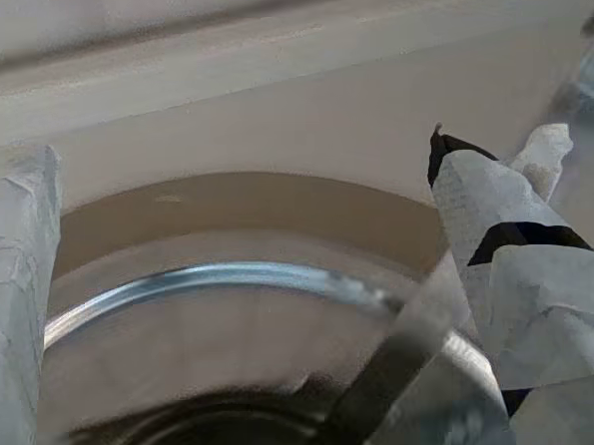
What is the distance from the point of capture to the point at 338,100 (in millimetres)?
292

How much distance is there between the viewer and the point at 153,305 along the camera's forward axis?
239mm

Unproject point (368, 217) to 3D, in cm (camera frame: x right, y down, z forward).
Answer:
(2.8, -0.3, 26.7)

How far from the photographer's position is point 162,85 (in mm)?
269

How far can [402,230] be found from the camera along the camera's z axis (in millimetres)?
266

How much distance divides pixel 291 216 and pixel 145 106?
3.20 inches

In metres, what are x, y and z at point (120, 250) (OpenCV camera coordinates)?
(-0.069, 0.011, 0.245)

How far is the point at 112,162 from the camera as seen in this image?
26.7 cm

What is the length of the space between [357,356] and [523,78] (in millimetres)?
155

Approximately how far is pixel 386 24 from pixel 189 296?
0.15m

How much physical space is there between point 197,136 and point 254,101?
31 millimetres

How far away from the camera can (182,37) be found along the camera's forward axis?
0.850ft

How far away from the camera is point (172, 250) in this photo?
24.7 centimetres

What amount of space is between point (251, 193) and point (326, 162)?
0.04 meters

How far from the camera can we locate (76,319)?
0.757 ft

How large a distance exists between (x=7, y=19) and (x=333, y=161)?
0.15 metres

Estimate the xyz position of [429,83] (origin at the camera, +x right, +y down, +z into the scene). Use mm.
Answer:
(59, -64, 302)

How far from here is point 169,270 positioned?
24.3 centimetres
